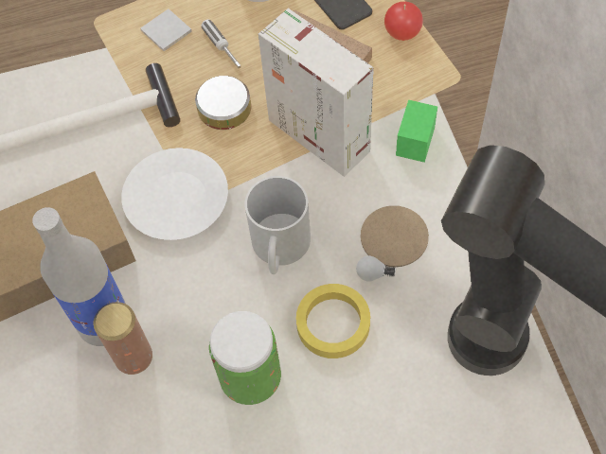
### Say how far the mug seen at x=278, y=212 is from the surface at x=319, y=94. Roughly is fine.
0.2 m

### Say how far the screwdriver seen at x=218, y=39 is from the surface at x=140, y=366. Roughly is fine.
0.6 m

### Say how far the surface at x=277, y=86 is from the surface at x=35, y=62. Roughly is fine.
1.3 m

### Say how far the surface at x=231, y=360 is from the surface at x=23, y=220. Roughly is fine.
0.4 m

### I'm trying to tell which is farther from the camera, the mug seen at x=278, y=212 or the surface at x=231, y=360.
The mug seen at x=278, y=212

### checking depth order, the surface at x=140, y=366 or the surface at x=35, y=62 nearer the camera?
The surface at x=140, y=366

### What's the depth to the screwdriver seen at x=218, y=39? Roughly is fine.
1.6 m

